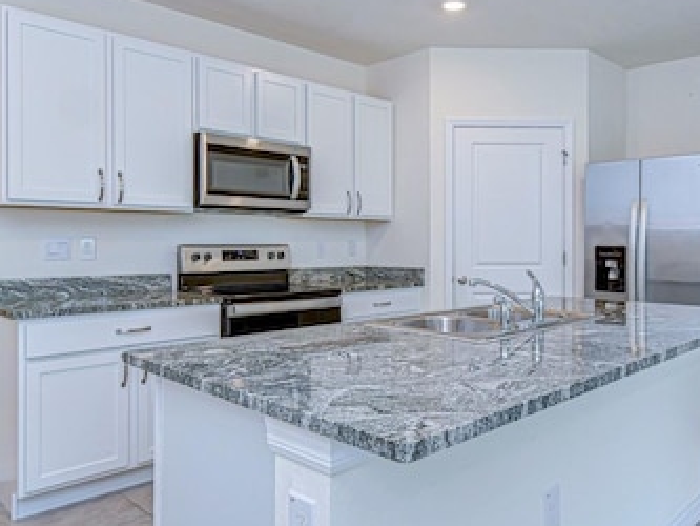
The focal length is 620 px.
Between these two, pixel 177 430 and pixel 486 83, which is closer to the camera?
pixel 177 430

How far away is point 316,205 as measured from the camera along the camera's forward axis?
405 centimetres

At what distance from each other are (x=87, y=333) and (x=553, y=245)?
289cm

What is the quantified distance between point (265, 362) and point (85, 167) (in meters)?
2.01

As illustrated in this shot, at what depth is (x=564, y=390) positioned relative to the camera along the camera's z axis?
1.20m

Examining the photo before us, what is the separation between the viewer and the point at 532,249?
4.19 meters

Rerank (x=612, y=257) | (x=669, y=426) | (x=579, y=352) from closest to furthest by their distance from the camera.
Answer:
(x=579, y=352) → (x=669, y=426) → (x=612, y=257)

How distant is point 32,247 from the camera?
3.24 m

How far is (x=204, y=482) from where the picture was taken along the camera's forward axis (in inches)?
59.8

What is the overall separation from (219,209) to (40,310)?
1098 mm

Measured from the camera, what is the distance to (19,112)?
2881 mm

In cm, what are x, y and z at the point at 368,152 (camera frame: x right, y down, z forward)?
(15, -78, 429)

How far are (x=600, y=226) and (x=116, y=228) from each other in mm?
2915

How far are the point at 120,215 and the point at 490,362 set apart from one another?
2.61m

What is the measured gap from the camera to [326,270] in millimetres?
4430

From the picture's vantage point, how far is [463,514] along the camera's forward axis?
4.58 ft

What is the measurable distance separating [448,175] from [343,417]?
3333 millimetres

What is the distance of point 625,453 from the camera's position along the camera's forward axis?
1993mm

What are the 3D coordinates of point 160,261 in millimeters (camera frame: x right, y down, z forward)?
(-1054, -20, 3669)

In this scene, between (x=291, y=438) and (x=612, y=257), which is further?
(x=612, y=257)

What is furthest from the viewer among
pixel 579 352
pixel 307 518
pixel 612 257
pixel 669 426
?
pixel 612 257

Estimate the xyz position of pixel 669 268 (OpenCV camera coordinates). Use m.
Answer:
(1.94, 0.03, 3.55)

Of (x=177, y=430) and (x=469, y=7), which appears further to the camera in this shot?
(x=469, y=7)
